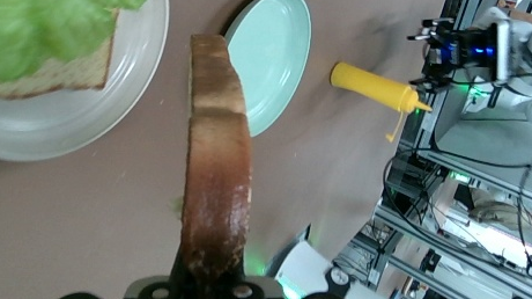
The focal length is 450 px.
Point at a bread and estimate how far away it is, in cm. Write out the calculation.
Location: (219, 157)
Edges: (187, 158), (250, 161)
Size in pixels = √((250 - 187)² + (161 - 158)²) = 63 px
Actual size ≈ 1.8 cm
Depth = focal length × actual size / size in pixels = 450 × 1.8 / 63 = 12.9 cm
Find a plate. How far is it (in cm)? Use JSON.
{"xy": [49, 125], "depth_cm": 37.3}
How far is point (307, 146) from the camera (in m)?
0.891
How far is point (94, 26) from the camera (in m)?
0.318
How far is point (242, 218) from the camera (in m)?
0.125
